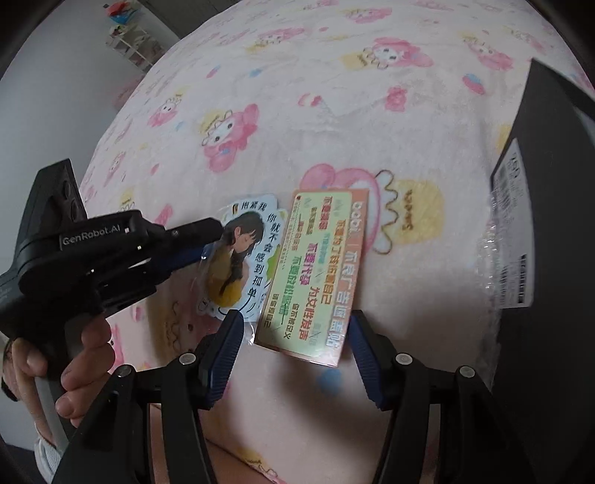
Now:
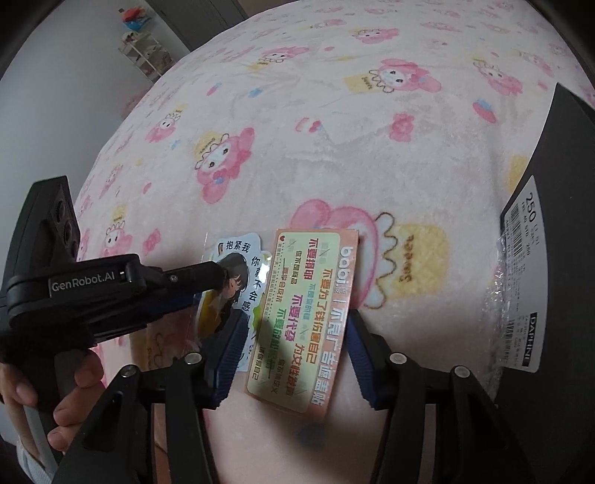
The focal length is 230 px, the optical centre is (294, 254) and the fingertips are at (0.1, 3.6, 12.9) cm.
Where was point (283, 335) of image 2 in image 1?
[298, 280]
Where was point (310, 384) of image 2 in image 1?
[325, 325]
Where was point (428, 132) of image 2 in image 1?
[420, 103]
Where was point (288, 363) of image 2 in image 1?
[302, 307]
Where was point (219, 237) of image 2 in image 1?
[233, 200]
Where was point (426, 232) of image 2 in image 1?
[422, 187]
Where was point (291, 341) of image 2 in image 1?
[306, 285]
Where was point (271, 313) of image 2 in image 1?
[286, 261]
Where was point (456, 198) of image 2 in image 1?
[448, 159]
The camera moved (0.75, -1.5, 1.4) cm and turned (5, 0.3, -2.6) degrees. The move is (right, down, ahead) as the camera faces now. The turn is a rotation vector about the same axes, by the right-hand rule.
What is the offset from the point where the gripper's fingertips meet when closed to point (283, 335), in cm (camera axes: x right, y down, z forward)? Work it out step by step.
In image 1: (298, 280)
Lens distortion: too large to triangulate
Depth ≈ 12.6 cm
Right of the camera ≈ -0.7 cm
Down from the camera ≈ 4.6 cm
Offset = (right, down, depth) − fingertips = (-0.7, 4.6, 12.6) − (0.1, 3.6, 12.9) = (-0.8, 1.0, -0.3) cm
Between the fingers? yes
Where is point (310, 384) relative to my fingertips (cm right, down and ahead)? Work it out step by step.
In image 1: (325, 325)
Lens distortion: too large to triangulate
Depth ≈ 11.0 cm
Right of the camera ≈ 0.8 cm
Down from the camera ≈ 7.0 cm
Offset = (right, down, depth) − fingertips = (0.8, 7.0, 11.0) − (0.1, 3.6, 12.9) = (0.7, 3.4, -1.9) cm
Between the fingers? no
